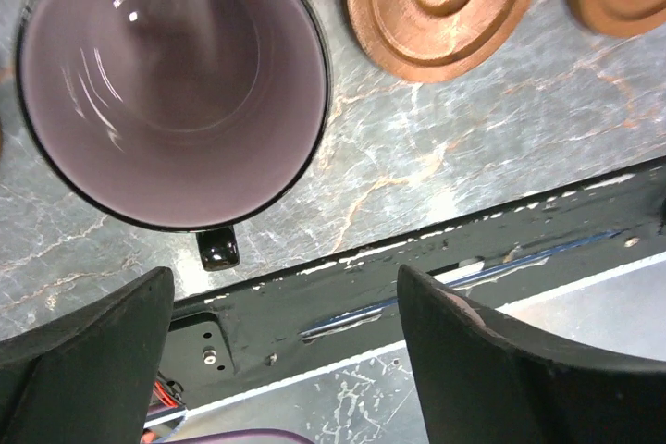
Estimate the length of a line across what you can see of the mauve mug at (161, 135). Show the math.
Physical span: about 8.6 cm
Edge pixels: (31, 135), (322, 135)
Span in the image = 322 - 31 = 291 px
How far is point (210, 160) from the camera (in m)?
0.174
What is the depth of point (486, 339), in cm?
8.2
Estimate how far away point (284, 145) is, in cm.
14.7
